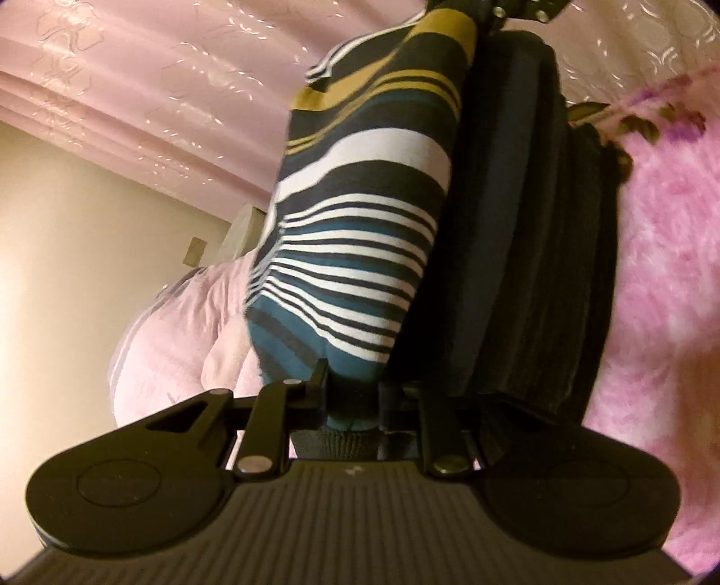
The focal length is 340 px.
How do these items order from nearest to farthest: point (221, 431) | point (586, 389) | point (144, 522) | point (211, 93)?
1. point (144, 522)
2. point (221, 431)
3. point (586, 389)
4. point (211, 93)

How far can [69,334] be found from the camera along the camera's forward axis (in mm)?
934

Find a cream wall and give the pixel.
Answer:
(68, 252)

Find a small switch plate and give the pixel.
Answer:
[196, 251]

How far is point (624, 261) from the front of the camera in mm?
243

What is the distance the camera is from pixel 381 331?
0.12m

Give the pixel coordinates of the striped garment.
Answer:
[360, 234]

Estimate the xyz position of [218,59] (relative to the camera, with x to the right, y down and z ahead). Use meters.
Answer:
(-0.359, -0.597, 0.666)

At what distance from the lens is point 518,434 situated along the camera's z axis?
0.07 metres

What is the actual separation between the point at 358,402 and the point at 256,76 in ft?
3.03

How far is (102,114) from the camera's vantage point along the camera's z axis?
0.66m

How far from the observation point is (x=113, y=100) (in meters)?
0.63

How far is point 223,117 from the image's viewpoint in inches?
33.52

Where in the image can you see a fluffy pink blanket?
(666, 288)

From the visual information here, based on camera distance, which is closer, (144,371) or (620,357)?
(620,357)

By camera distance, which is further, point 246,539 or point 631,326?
point 631,326

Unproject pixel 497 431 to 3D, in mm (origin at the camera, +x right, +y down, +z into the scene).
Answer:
(33, 34, 70)

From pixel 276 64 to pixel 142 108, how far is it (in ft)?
1.30

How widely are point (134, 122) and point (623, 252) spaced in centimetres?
111.1

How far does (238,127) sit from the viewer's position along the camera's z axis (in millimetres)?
897

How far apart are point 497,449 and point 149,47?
963 millimetres
